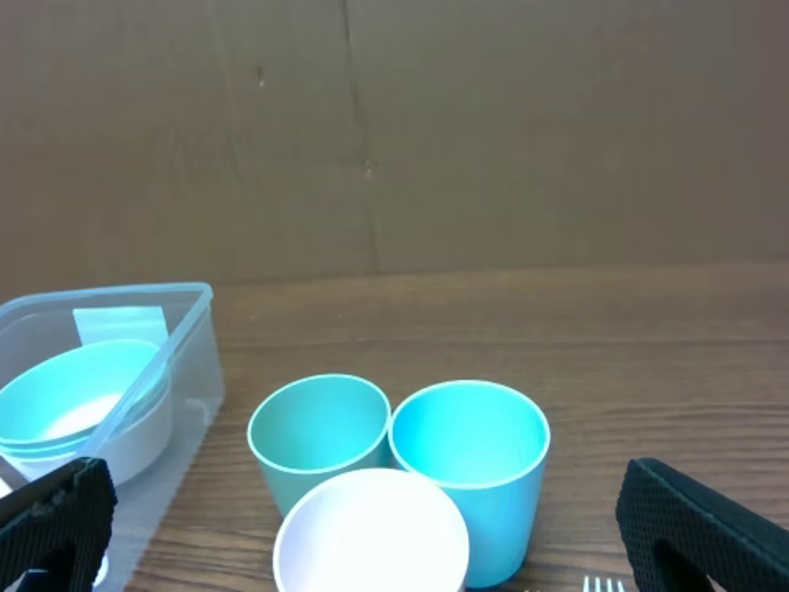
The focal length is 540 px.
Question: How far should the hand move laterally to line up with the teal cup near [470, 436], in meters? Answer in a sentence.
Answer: To line the gripper up with the teal cup near [470, 436], it needs to move 0.061 m right.

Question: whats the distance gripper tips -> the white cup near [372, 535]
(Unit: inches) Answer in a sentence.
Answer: The gap between the jaw tips and the white cup near [372, 535] is about 5.7 in.

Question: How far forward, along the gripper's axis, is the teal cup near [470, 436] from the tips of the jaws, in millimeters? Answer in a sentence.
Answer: The approach-axis offset between the TCP and the teal cup near [470, 436] is 165 mm.

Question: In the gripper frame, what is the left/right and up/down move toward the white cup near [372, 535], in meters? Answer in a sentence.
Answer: The sideways and vertical offset from the gripper's axis to the white cup near [372, 535] is 0.005 m right and 0.113 m down.

